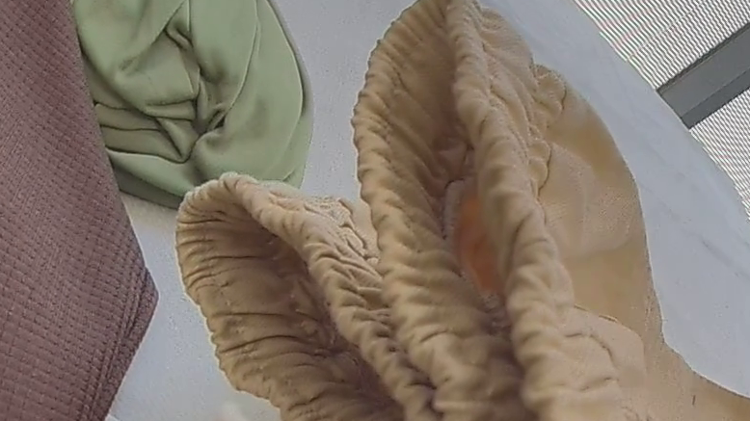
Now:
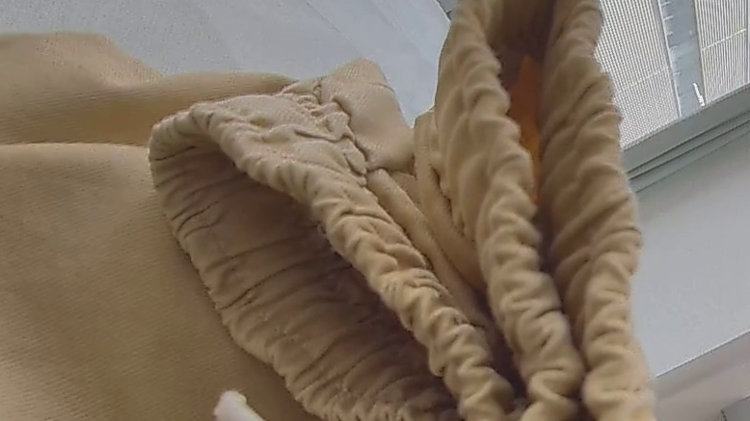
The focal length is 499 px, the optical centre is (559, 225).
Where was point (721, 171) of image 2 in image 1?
out of view
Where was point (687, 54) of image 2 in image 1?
out of view
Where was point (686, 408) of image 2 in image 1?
out of view
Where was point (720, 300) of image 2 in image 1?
out of view
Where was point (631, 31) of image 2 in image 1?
out of view
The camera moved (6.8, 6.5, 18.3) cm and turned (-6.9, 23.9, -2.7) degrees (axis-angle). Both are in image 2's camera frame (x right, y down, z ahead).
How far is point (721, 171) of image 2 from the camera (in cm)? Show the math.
Match in image 1: out of view, so can't triangulate
Depth by eye ~ 203.4 cm
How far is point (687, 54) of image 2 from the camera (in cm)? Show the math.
Match in image 1: out of view, so can't triangulate
Depth by eye ~ 182.1 cm
